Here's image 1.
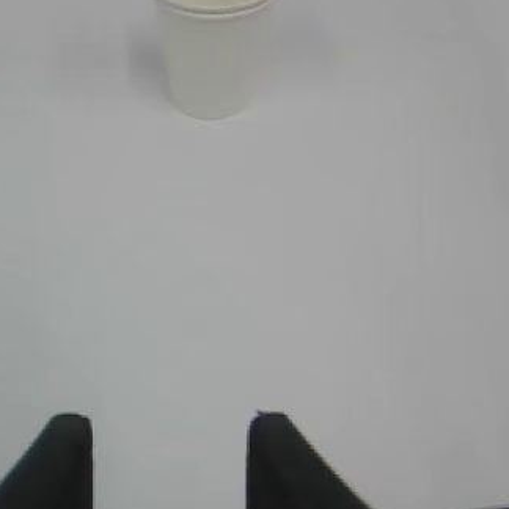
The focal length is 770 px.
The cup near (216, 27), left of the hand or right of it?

right

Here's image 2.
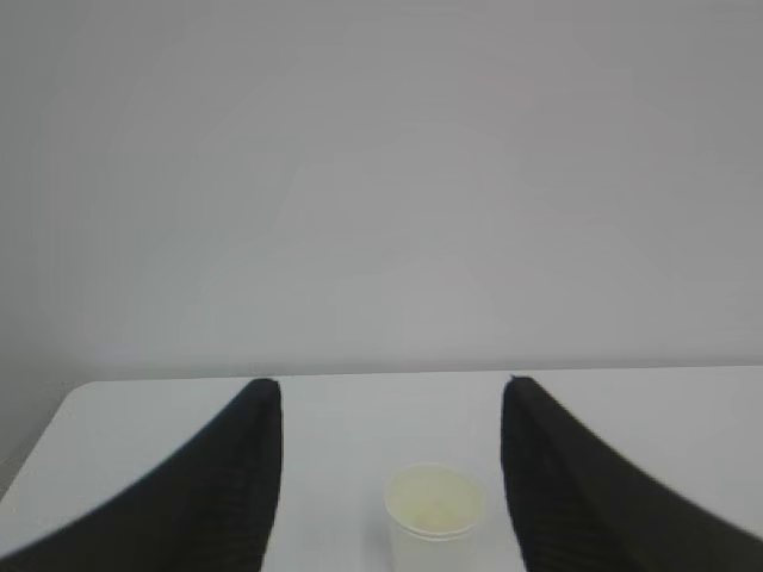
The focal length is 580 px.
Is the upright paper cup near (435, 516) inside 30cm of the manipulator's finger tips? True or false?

false

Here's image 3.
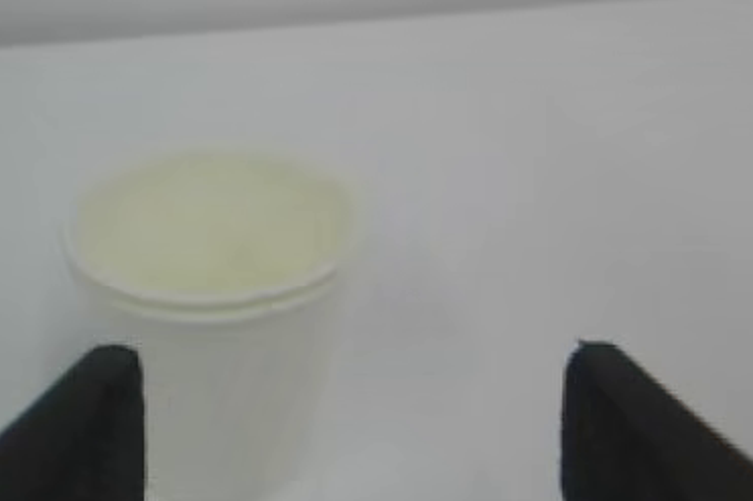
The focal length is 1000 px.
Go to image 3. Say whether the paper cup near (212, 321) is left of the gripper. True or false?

true

